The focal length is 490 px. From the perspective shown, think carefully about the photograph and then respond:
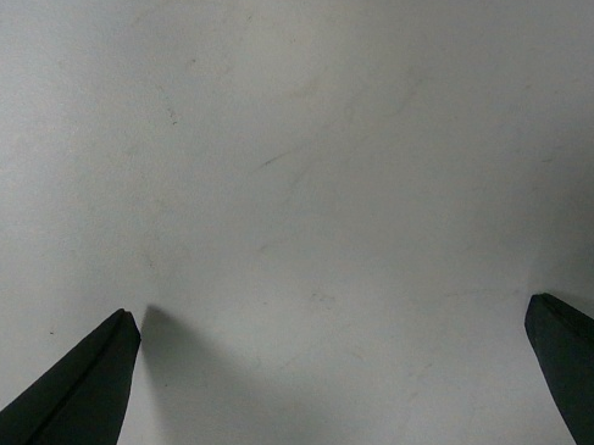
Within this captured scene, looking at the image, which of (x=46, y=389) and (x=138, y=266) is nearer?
(x=46, y=389)

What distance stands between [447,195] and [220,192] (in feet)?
0.160

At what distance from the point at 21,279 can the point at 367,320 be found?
0.255ft

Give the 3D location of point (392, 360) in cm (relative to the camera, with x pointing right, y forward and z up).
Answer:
(2.1, 10.9, -3.0)

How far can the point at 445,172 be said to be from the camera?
4.15 inches

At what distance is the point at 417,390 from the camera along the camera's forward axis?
110 mm

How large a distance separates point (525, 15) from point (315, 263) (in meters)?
0.068

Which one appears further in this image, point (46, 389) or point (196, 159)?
point (196, 159)

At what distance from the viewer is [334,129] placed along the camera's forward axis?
0.101m

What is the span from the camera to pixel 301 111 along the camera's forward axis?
101 mm

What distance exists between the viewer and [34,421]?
6.8cm

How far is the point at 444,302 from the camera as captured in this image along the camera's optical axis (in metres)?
0.108

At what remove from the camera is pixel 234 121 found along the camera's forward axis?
101mm

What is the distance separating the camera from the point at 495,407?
0.368 ft

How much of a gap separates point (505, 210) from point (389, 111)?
0.109ft

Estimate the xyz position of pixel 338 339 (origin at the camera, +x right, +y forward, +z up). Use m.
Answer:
(0.009, 0.108, -0.026)

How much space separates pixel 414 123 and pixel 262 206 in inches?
1.45

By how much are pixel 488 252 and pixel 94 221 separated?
0.282 ft

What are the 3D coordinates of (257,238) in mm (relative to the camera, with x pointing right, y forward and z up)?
(-8, 104, -3)

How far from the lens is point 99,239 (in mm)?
104
